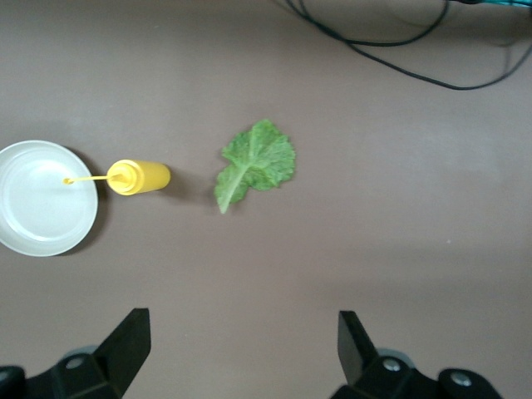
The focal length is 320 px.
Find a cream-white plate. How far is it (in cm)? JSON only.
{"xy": [46, 215], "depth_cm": 56.4}
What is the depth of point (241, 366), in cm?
59.9
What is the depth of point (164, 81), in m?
0.56
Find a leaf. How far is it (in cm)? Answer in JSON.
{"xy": [261, 154], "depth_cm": 55.2}
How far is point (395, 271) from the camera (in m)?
0.59
